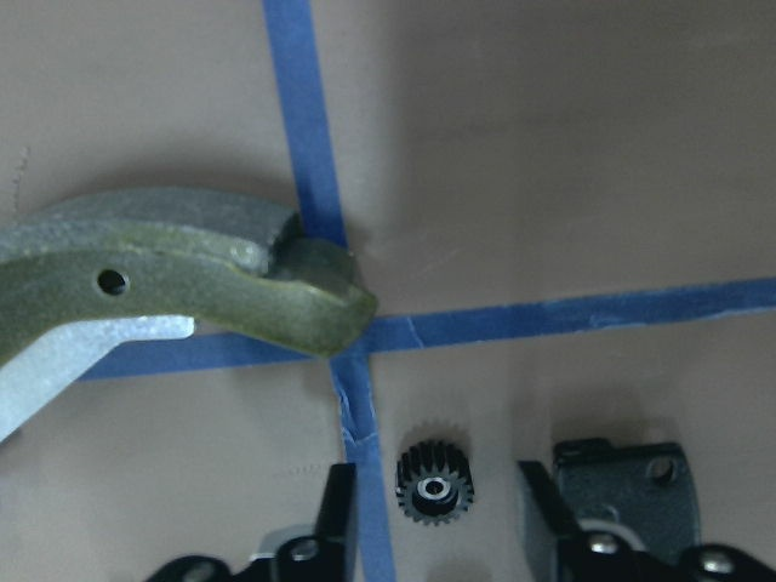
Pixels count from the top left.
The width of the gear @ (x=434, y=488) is 21 mm.
